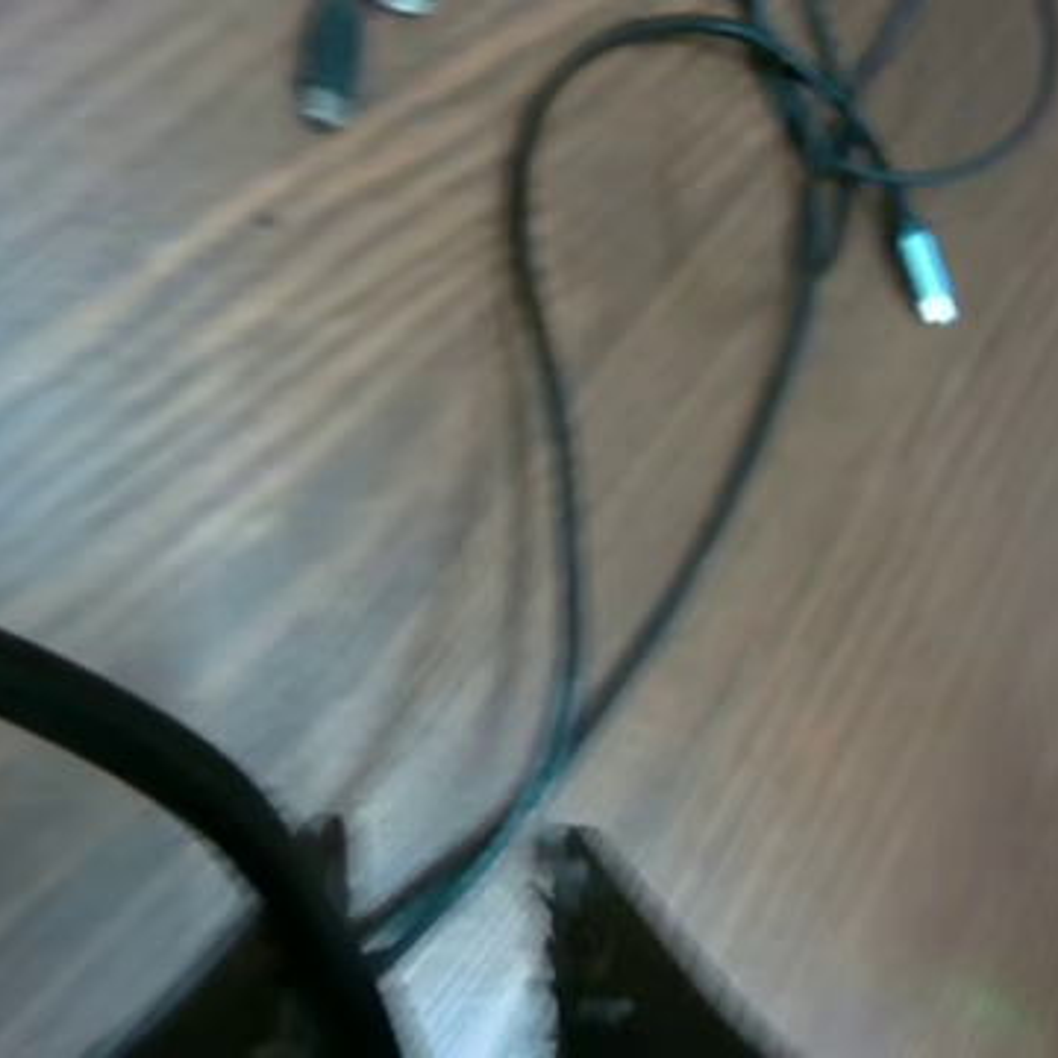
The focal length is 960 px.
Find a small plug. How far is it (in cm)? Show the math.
Position in the image: (921, 260)
Edges: (910, 225), (944, 325)
Size in pixels = sqrt((944 - 910)^2 + (325 - 225)^2) = 106 px
Physical size ≈ 3.2 cm
Distance from the camera = focal length * physical size / size in pixels = 960 * 3.2 / 106 = 29.0 cm
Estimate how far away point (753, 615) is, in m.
0.250
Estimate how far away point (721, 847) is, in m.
0.239
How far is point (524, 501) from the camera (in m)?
0.221
